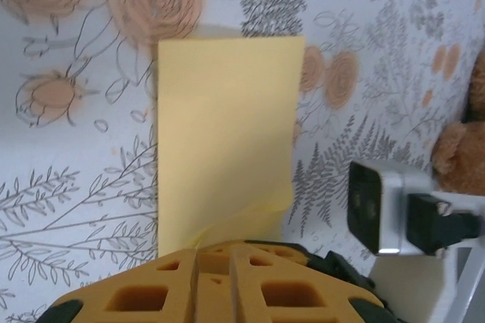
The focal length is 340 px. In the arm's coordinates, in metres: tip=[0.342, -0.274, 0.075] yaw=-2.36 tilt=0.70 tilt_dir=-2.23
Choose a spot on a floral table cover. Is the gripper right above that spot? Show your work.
Floral table cover: pixel (48, 188)
Where the gripper would land: (115, 182)
Error right in the image ≈ -0.025 m
Error up in the image ≈ 0.007 m
Image right, in the arm's axes = (cos(yaw), sin(yaw)) = (cos(-2.36), sin(-2.36)) = (-0.710, -0.704)
Image up, in the arm's axes = (-sin(yaw), cos(yaw)) = (0.704, -0.710)
Move = error right · image right + error up · image up = -0.025 · (-0.710, -0.704) + 0.007 · (0.704, -0.710) = (0.023, 0.013) m
New position = tip + move = (0.342, -0.274) + (0.023, 0.013) = (0.365, -0.261) m
Distance to move = √(0.023² + 0.013²) = 0.026 m
Lined up (within 0.02 m)? 0.026 ≥ 0.02, so no
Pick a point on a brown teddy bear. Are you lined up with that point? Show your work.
Brown teddy bear: pixel (461, 147)
Where the gripper would land: (115, 182)
Error right in the image ≈ 0.414 m
Error up in the image ≈ -0.091 m, after correcting for the viewing angle (in raw pixels, the point is above the landing spot)
Image right, in the arm's axes = (cos(yaw), sin(yaw)) = (cos(-2.36), sin(-2.36)) = (-0.710, -0.704)
Image up, in the arm's axes = (-sin(yaw), cos(yaw)) = (0.704, -0.710)
Move = error right · image right + error up · image up = 0.414 · (-0.710, -0.704) + (-0.091) · (0.704, -0.710) = (-0.358, -0.227) m
New position = tip + move = (0.342, -0.274) + (-0.358, -0.227) = (-0.016, -0.501) m
Distance to move = √((-0.358)² + (-0.227)²) = 0.424 m
Lined up (within 0.02 m)? 0.424 ≥ 0.02, so no
